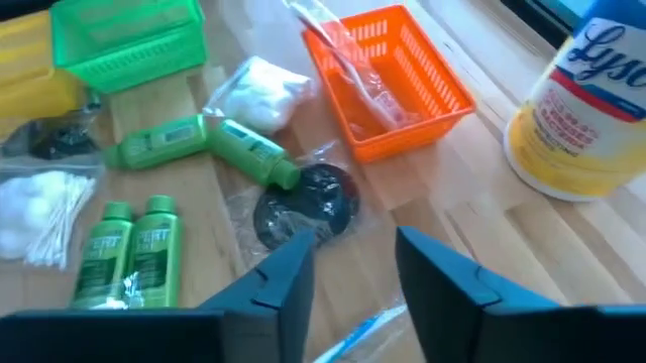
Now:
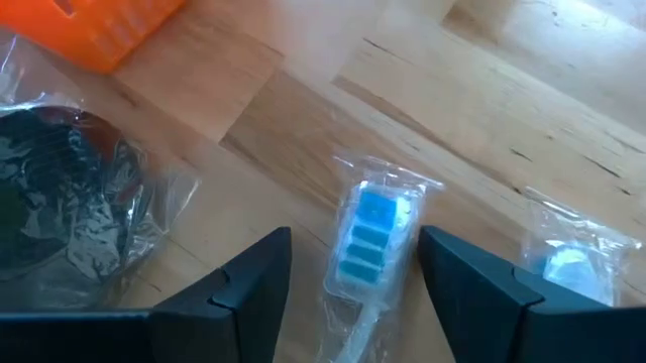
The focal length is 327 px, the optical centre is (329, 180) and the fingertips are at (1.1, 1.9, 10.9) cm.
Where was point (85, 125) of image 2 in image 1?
[346, 179]
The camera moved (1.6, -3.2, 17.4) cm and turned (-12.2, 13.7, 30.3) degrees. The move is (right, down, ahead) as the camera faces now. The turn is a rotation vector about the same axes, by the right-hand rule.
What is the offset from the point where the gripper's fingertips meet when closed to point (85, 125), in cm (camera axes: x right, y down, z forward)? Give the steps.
In image 1: (346, 179)
Lens distortion: small
Without the rotation = (346, 179) rotated by (12.2, -13.7, -30.3) degrees = (248, 123)
Parallax in x = 248 - 85 = 163 px
Pixels from centre = 248 - 329 = -81 px
Depth = (focal length · move right - pixels from centre · move ahead) / parallax = (327 · 1.6 - (-81) · 17.4) / 163 = (523.2 - (-1409.4)) / 163 = 1932.6 / 163 = 11.9 cm
Right of the camera = (x - centre x) · depth / focal length = (85 - 329) · 11.9 / 327 = -8.9 cm
Down from the camera = (y - centre y) · depth / focal length = (125 - 180) · 11.9 / 327 = -2.0 cm
From the fingertips = (right, down, depth) - fingertips = (-8.9, -2.0, 11.9) - (1.1, 1.9, 10.9) = (-10.0, -3.9, 1.0) cm
Between the fingers? no
